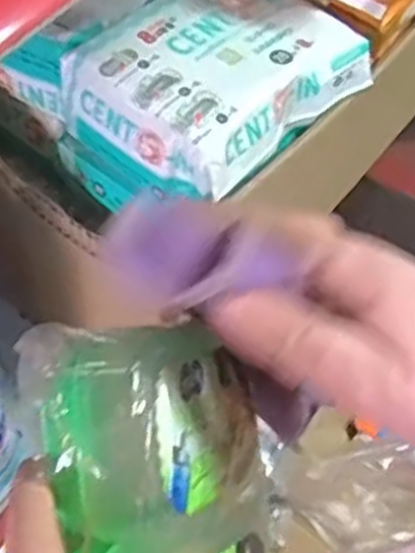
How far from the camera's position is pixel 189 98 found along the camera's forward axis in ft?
1.651

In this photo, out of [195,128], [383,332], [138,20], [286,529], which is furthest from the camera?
[286,529]

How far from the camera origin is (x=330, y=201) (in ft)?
3.693

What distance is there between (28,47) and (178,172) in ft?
0.477

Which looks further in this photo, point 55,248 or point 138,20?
point 55,248

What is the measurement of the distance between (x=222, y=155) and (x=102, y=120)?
9.3cm

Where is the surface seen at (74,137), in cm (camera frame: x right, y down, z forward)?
(-9.7, -10.2, 56.9)

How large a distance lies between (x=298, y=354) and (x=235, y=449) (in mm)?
83

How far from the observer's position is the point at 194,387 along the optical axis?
12.66 inches

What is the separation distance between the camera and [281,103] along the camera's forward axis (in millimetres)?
527

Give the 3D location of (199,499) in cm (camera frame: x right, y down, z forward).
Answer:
(-0.3, 8.6, 30.9)

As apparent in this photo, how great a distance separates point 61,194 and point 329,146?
21.32 inches

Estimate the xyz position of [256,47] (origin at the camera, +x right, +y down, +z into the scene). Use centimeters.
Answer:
(3.4, -15.8, 53.7)

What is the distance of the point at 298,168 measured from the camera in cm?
111.1

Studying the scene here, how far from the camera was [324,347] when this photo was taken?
0.923ft

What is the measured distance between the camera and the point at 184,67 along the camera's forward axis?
1.702ft

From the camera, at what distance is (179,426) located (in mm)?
305

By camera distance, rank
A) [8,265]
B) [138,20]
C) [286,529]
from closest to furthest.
1. [138,20]
2. [8,265]
3. [286,529]

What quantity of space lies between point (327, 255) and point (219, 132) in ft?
0.704

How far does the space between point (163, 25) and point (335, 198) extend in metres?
0.620

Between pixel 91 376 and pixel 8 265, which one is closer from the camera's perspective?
pixel 91 376

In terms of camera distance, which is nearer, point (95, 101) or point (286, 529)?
point (95, 101)

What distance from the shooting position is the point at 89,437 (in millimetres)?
285
